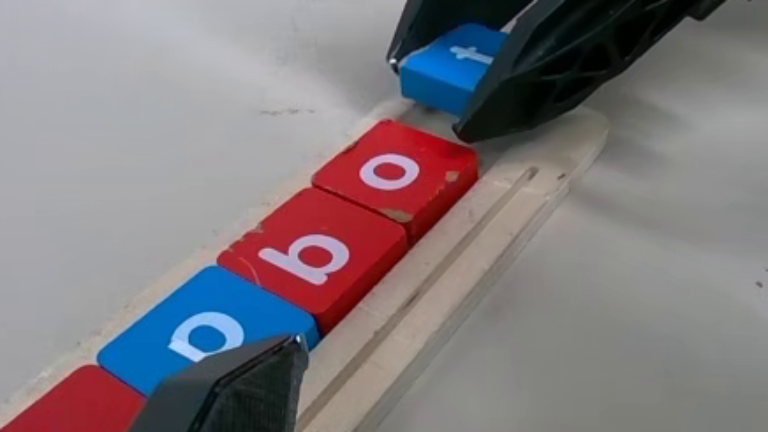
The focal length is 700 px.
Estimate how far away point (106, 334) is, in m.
0.148
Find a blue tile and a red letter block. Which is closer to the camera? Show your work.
Blue tile: pixel (217, 312), depth ≈ 14.2 cm
Red letter block: pixel (402, 171), depth ≈ 17.4 cm
Compare the depths: 14.2 < 17.4
Closer: blue tile
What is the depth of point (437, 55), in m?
0.184
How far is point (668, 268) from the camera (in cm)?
16.2
